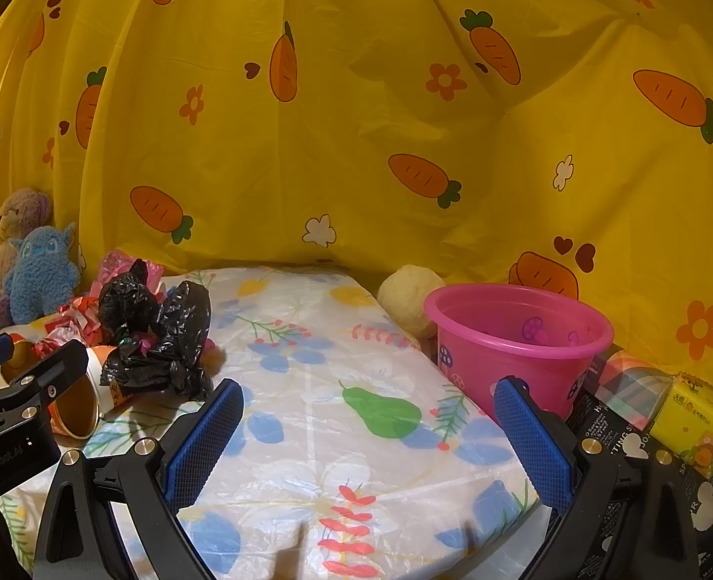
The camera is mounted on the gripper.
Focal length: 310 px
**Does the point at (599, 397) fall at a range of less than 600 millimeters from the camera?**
Yes

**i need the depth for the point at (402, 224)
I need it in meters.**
0.659

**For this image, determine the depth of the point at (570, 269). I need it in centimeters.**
46.3

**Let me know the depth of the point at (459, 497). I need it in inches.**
7.1

